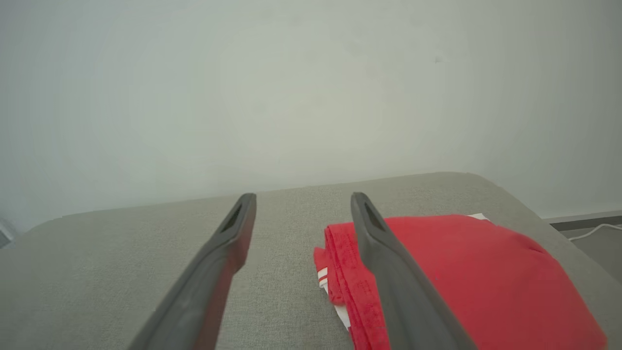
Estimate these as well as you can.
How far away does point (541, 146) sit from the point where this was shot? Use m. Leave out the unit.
0.585

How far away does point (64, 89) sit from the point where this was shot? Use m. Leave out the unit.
0.558

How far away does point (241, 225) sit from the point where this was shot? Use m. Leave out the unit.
0.086

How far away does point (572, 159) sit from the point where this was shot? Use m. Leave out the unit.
0.597

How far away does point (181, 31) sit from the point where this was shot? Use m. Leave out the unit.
0.501

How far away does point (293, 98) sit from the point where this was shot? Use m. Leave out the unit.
0.556

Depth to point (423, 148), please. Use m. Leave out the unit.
0.600

